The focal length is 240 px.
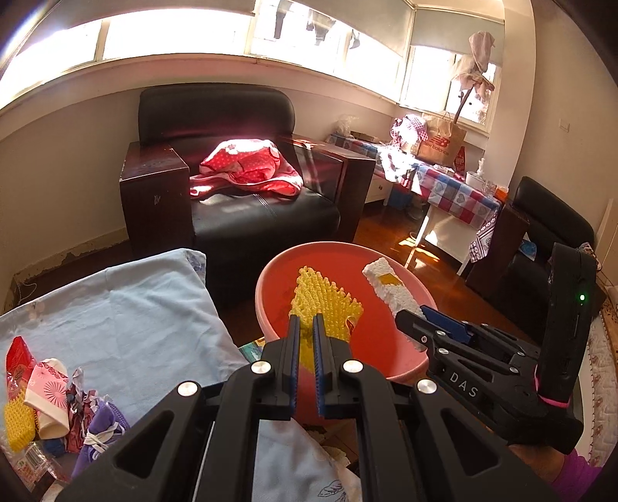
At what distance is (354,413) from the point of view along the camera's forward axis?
2.67 inches

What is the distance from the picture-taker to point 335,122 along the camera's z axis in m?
1.614

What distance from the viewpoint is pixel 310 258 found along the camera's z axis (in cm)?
34.7

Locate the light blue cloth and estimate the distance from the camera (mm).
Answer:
(128, 309), 235 mm

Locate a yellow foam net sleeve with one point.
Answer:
(328,305)

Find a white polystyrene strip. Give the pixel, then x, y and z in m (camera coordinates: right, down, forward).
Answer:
(390,286), at (0.077, 0.022, 0.209)

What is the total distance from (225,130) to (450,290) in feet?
4.722

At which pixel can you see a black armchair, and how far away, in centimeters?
[240, 185], 82.5 centimeters

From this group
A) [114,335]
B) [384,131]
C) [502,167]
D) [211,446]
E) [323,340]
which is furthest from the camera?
[384,131]

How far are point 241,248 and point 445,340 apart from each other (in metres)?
0.655

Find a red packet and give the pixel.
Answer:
(17, 363)

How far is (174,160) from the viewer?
1.774 feet

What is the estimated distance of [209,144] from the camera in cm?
87.5

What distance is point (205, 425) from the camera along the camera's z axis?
0.061 meters

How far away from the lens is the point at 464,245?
1.245m

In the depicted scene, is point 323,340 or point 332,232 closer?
point 323,340

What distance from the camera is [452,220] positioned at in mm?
1256

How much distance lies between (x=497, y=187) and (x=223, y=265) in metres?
1.538

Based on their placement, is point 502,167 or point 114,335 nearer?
point 114,335

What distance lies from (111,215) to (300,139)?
3.539 feet

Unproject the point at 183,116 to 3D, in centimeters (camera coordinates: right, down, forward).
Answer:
(-53.5, -63.5, 78.8)

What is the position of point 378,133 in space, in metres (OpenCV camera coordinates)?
(0.681, -1.230, 1.955)
